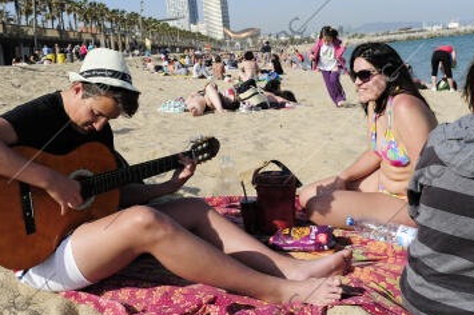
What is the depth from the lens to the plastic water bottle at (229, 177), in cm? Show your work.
Edge pixels: (228, 155), (227, 195)
True size across the line of sight ~ 36.6 cm
Apparent size = sqrt((228 - 227)**2 + (195 - 155)**2) = 40 px
Focal length ~ 500 px
Depth = focal length * true size / apparent size = 500 * 36.6 / 40 = 457.5 cm
